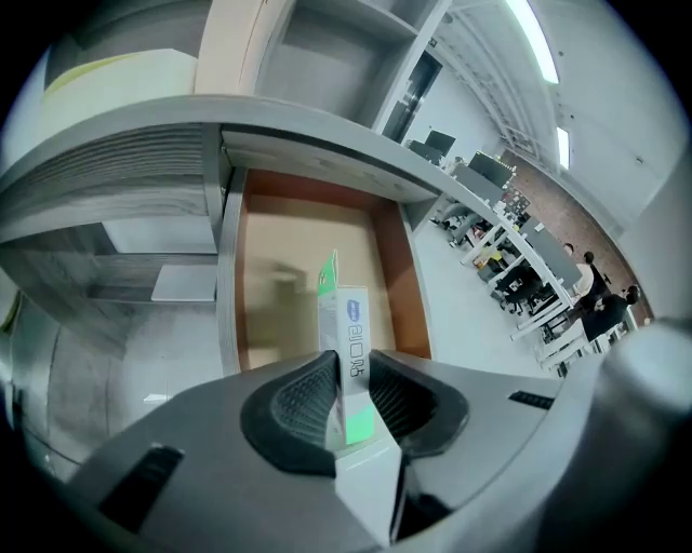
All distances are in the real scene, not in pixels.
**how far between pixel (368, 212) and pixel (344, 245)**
0.08 meters

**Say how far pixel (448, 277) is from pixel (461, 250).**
1.02 meters

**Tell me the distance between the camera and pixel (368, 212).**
0.25 meters

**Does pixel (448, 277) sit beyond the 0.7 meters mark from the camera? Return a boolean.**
true

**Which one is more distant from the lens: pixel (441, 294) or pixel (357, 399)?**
pixel (441, 294)

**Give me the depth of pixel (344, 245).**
0.22 meters

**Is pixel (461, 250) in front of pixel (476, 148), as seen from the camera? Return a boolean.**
true

